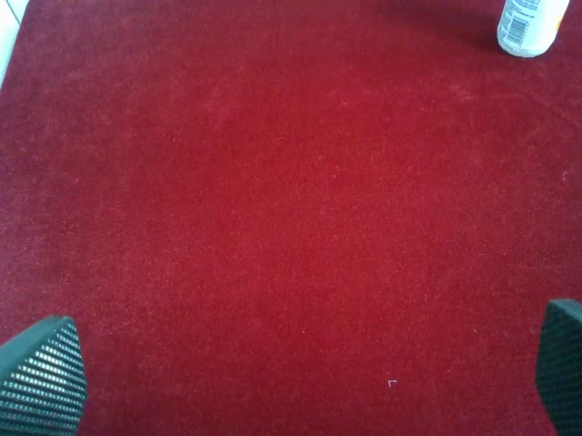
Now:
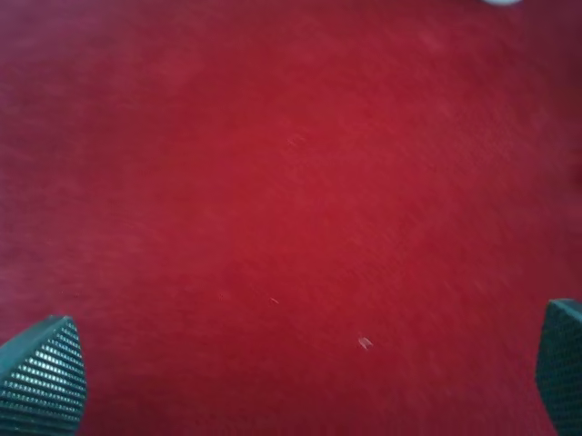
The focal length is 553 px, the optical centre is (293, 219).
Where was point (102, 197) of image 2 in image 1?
[143, 221]
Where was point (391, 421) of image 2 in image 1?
out of view
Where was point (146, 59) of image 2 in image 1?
[193, 95]
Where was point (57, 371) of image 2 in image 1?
on the gripper
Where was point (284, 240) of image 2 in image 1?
[315, 273]
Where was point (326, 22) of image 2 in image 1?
[364, 70]
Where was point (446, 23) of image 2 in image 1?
[479, 78]
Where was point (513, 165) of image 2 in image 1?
[541, 217]
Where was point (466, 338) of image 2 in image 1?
[491, 382]
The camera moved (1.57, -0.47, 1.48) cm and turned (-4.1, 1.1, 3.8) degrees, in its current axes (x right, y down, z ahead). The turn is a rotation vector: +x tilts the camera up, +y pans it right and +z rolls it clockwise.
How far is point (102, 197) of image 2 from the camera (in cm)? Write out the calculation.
In image 1: (143, 221)
Lens distortion: small
With the camera's turn undone = (143, 221) rotated by (4.1, -1.1, -3.8) degrees = (130, 192)
Disparity in x = 130 − 102 = 28 px
Pixels from centre = 130 − 293 = -163 px
Depth = (focal length × move right − pixels from centre × move ahead) / disparity = (553 × 1.57 − (-163) × 1.48) / 28 = (868.21 − (-241.24)) / 28 = 1109.45 / 28 = 39.6 cm
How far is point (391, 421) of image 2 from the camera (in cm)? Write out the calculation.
In image 1: out of view, so can't triangulate
Depth by eye ≈ 32.2 cm
